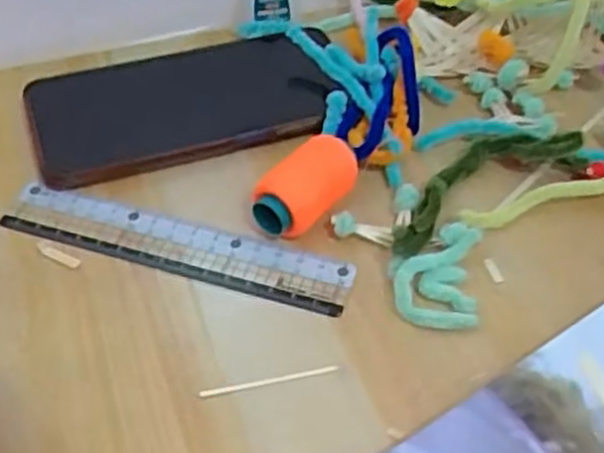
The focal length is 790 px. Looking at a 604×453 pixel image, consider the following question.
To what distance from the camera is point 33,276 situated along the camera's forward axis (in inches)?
13.53

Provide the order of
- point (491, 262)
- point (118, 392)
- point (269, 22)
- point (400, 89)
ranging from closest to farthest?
point (118, 392)
point (491, 262)
point (400, 89)
point (269, 22)

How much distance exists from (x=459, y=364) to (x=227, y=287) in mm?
102

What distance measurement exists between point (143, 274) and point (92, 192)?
2.21 inches

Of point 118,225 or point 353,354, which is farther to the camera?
point 118,225

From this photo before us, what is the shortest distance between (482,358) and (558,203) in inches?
3.79

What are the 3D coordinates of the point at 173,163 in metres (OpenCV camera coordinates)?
(-0.063, -0.031, 0.386)

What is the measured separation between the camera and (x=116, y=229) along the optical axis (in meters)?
0.354

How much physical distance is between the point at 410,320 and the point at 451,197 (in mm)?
73

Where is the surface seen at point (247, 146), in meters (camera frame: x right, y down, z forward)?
(-0.027, -0.040, 0.395)

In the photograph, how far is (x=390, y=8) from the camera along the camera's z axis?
465 millimetres

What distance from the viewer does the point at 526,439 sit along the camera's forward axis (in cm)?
28.2

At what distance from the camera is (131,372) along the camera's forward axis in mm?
310

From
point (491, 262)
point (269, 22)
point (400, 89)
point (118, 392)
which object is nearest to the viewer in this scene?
point (118, 392)

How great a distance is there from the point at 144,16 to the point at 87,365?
8.31 inches

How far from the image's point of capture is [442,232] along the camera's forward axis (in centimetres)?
34.9

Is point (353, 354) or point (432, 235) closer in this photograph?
point (353, 354)

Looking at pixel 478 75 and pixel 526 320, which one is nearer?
pixel 526 320

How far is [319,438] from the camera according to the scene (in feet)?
0.955

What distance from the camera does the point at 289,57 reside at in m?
0.438

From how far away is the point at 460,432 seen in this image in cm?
28.2

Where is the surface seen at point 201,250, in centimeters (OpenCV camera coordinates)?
(-4.4, 1.1, 34.8)

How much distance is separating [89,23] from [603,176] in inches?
11.06
